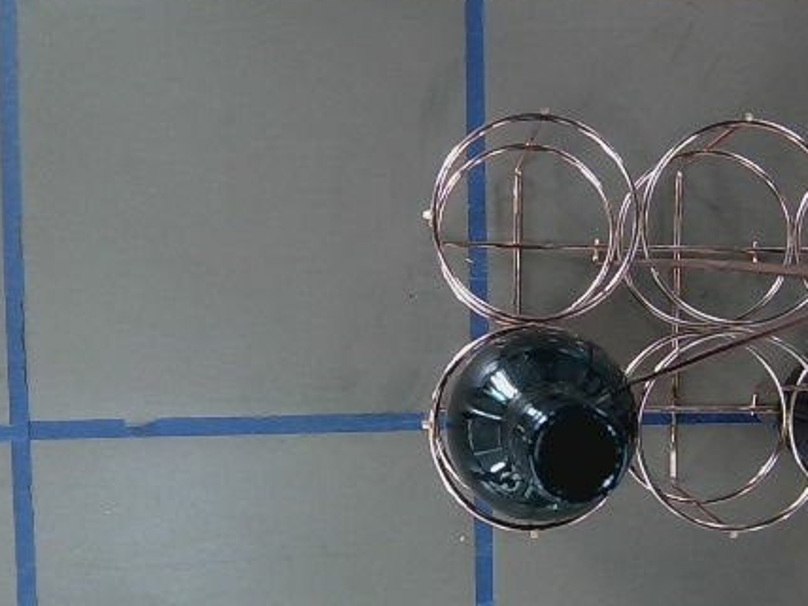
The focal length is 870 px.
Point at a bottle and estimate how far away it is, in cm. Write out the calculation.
Position in the image: (537, 378)
Endpoints: (474, 490), (608, 357)
Span in pixels = sqrt((608 - 474)**2 + (490 - 357)**2) = 189 px
Actual span ~ 6.8 cm
Distance = focal length * actual span / span in pixels = 870 * 6.8 / 189 = 31.3 cm
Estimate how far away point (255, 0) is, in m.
0.454
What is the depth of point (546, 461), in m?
0.221
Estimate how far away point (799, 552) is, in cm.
48.8
